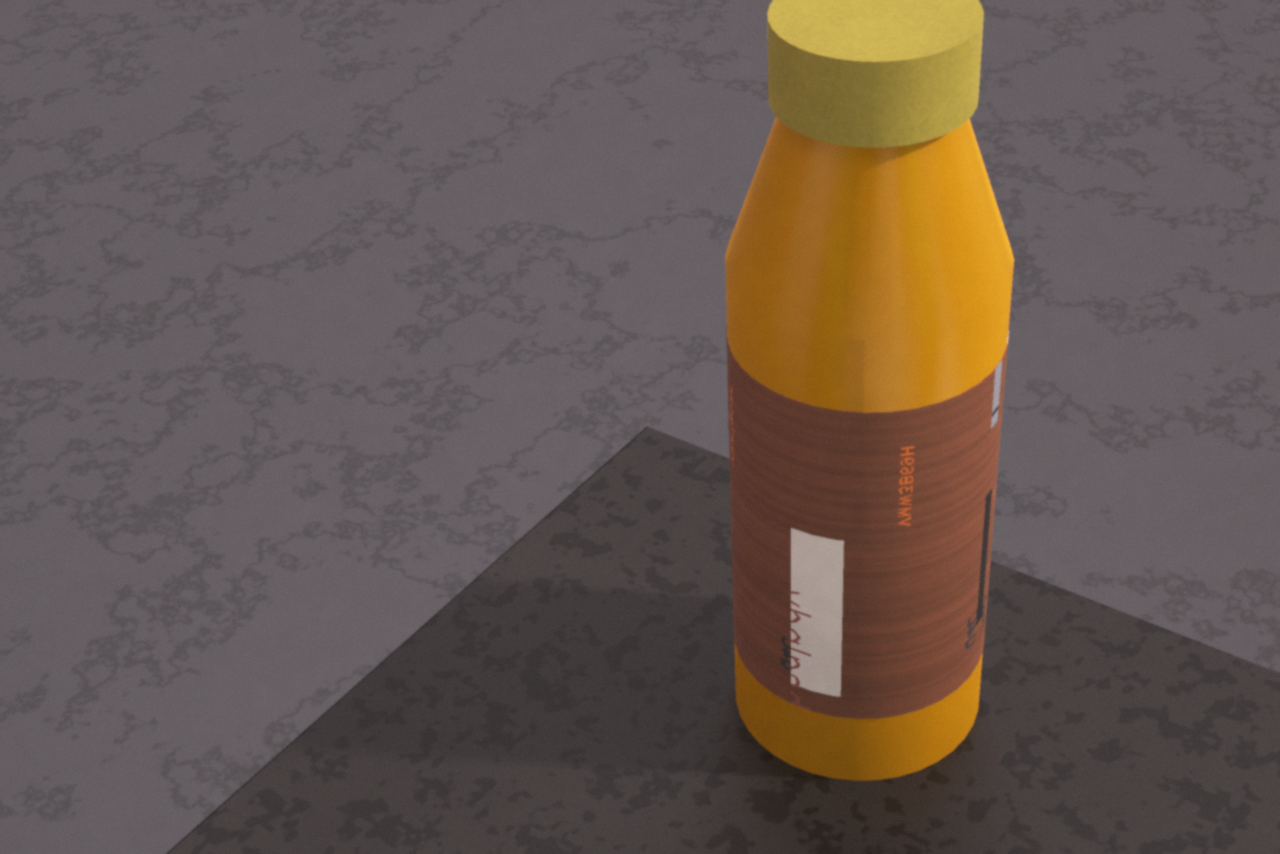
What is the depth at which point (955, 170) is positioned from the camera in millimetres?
279

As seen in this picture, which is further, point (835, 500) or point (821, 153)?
point (835, 500)

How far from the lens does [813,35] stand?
0.271 meters

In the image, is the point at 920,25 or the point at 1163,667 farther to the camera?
the point at 1163,667

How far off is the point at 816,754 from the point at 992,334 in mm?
85

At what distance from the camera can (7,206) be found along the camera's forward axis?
7.408ft

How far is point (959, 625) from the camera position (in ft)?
1.061

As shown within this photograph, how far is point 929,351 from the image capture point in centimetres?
28.5

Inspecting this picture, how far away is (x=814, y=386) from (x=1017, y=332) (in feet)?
5.615

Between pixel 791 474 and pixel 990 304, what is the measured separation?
0.132 feet

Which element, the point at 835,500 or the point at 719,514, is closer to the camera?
the point at 835,500

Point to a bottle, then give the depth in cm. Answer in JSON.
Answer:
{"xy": [865, 389], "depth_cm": 28.8}

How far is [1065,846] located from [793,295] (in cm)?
10.7

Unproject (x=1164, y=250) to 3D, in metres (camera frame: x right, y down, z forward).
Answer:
(0.551, -0.185, 2.070)

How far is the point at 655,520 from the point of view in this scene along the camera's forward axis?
15.57 inches

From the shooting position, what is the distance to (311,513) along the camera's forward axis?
1.786 meters

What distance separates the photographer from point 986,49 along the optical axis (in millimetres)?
2458

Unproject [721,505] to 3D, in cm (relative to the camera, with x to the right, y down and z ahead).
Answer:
(1.6, 1.6, 39.8)
